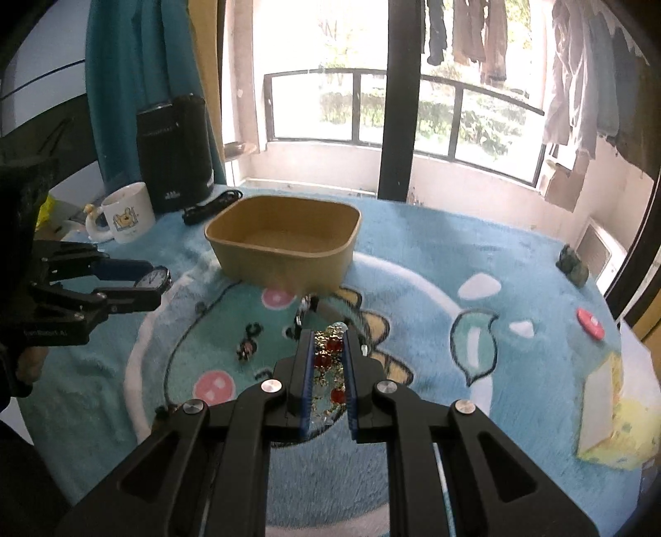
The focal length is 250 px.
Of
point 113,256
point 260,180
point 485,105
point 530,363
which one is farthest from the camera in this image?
point 260,180

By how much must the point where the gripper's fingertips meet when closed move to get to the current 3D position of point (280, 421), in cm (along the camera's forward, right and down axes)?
(-6.6, -1.5, 0.6)

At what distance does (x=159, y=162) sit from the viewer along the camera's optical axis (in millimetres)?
343

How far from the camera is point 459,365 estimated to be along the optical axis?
178 millimetres

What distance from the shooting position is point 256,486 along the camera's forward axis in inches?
1.50

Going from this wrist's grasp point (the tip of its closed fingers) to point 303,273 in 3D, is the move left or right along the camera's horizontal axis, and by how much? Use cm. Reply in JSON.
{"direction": "left", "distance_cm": 2.3}

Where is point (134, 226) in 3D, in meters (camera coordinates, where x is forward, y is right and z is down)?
(0.330, -0.326, -0.080)

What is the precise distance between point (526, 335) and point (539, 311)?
0.050 metres

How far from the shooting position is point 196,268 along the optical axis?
0.281 m

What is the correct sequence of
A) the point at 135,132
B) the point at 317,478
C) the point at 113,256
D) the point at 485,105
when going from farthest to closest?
1. the point at 485,105
2. the point at 135,132
3. the point at 113,256
4. the point at 317,478

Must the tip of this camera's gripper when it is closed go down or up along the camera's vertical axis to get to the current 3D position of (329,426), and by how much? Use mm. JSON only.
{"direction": "down", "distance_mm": 67}

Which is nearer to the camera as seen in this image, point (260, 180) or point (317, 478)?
point (317, 478)

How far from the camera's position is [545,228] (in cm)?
142.2

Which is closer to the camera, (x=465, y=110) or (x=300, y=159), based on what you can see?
(x=465, y=110)

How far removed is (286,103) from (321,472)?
215.2 centimetres

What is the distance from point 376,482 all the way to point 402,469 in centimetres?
11.4

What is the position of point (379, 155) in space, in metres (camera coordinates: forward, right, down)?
(1.640, 0.361, -0.845)

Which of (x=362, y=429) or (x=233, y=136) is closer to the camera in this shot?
(x=362, y=429)

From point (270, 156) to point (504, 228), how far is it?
1.963m

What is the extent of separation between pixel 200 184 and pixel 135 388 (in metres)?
0.343

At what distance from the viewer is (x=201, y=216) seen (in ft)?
1.213

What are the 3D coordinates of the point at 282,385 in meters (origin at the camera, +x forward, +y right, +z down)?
(0.075, -0.015, 0.036)

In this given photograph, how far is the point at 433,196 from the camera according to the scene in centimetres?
166.3

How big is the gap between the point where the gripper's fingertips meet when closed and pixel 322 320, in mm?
93

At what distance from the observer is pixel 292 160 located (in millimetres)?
1882

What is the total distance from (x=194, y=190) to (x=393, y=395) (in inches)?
18.42

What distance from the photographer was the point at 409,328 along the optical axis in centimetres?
21.2
